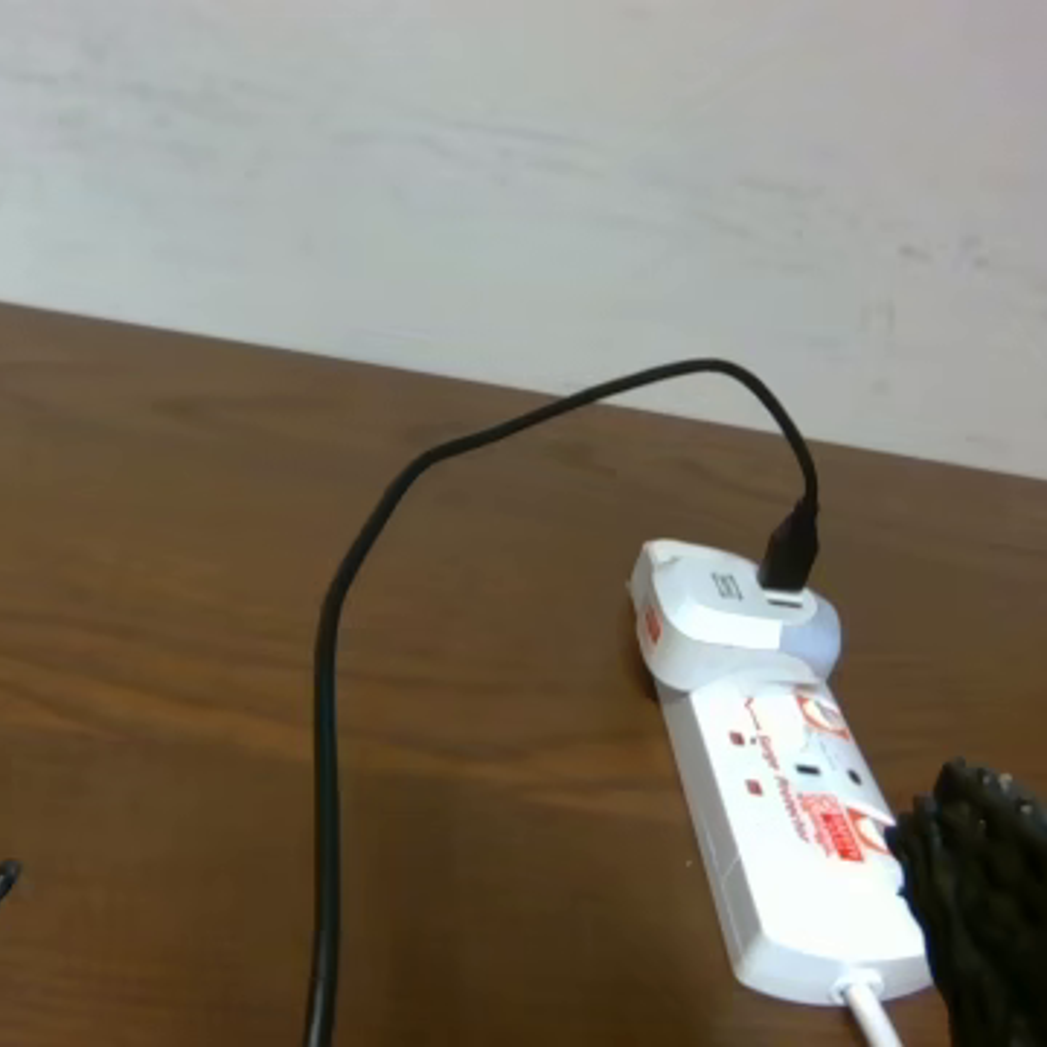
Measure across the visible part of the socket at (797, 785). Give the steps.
Actual span ≈ 6.6 cm
Opposite edges: (691, 816), (867, 765)
Span in pixels = √((867 − 691)² + (816 − 765)²) = 183 px
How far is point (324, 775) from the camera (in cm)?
31.1
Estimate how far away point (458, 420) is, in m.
0.561
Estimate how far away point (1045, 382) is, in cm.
61.3
